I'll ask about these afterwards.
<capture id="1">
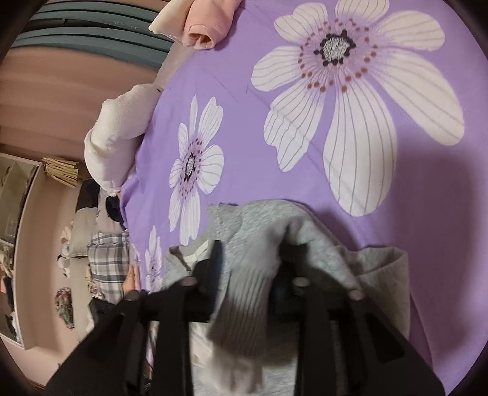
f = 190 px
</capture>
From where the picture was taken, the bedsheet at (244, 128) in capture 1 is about 8.2 inches away.
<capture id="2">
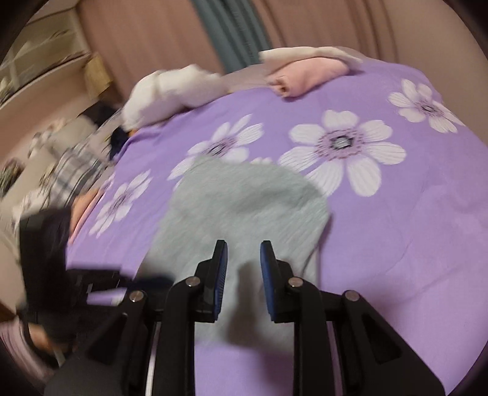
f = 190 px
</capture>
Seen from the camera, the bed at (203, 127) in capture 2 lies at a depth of 22.1 inches.
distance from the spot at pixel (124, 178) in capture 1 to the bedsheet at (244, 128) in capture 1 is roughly 22.0 inches
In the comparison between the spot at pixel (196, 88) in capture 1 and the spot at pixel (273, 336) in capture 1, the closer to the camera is the spot at pixel (273, 336) in capture 1.
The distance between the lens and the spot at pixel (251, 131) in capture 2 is 17.3 inches.
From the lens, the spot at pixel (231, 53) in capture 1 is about 9.3 inches away.
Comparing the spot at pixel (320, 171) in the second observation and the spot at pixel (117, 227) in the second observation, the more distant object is the spot at pixel (117, 227) in the second observation.
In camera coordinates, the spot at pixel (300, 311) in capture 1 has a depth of 2.5 inches.
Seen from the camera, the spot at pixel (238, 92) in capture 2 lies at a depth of 21.5 inches.
